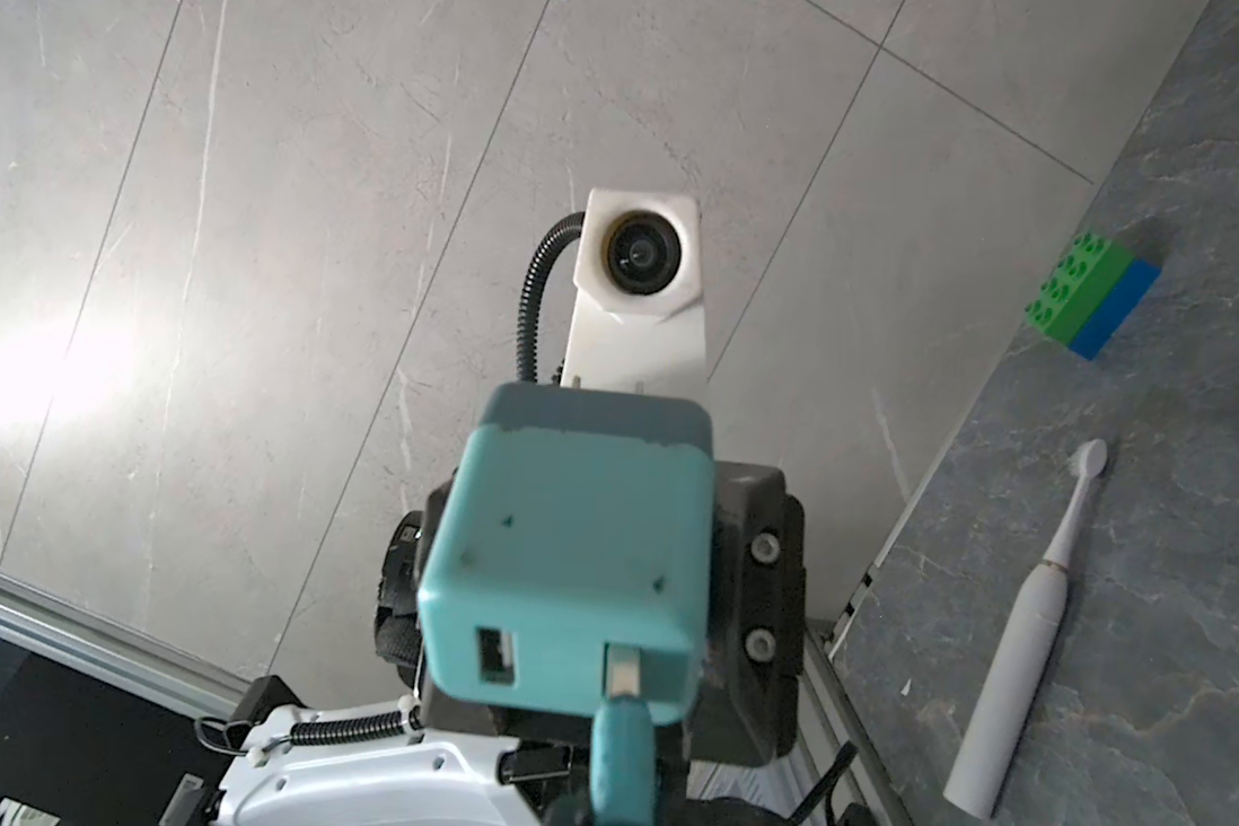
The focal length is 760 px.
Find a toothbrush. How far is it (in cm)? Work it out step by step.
Pixel: (1040, 603)
Opposite edges: (964, 811), (1103, 441)
Size in the image = √((1103 - 964)² + (811 - 441)²) = 395 px
Real size ≈ 21.1 cm
Distance = focal length · real size / size in the image = 760 · 21.1 / 395 = 40.6 cm
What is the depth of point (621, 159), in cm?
61.5
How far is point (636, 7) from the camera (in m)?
0.590
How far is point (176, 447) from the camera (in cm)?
65.9
